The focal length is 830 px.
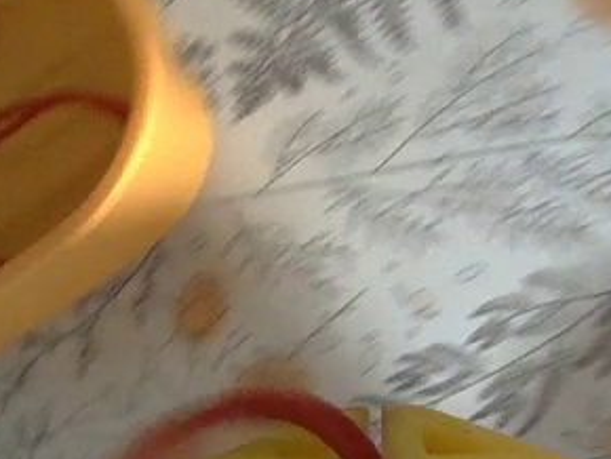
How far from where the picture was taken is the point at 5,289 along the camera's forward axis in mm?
230

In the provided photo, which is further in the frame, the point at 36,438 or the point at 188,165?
the point at 36,438

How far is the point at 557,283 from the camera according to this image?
23.8 centimetres

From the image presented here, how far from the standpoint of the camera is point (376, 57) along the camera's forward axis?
26.9 cm

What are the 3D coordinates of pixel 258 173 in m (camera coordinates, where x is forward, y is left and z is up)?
(0.276, 0.016, 0.019)

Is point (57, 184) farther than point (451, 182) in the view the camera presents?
Yes

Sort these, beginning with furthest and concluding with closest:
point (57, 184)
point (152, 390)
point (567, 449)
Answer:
1. point (57, 184)
2. point (152, 390)
3. point (567, 449)

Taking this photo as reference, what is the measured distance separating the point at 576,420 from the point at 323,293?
0.08 meters

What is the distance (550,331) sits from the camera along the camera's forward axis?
0.775 ft

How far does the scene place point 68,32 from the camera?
0.31 meters

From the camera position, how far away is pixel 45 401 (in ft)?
0.95

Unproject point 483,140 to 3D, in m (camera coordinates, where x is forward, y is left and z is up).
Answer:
(0.252, -0.055, 0.028)

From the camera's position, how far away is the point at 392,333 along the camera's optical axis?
252 millimetres

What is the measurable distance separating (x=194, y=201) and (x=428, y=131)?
0.08m

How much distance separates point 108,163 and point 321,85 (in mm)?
80

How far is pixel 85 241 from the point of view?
231 millimetres

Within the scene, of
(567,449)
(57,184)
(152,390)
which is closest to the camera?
(567,449)

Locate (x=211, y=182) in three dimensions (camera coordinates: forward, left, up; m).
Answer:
(0.282, 0.031, 0.017)

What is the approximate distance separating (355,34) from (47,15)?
0.12 metres

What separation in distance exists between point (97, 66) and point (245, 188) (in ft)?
0.25

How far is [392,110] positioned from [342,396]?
9.1cm

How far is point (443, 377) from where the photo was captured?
0.803ft
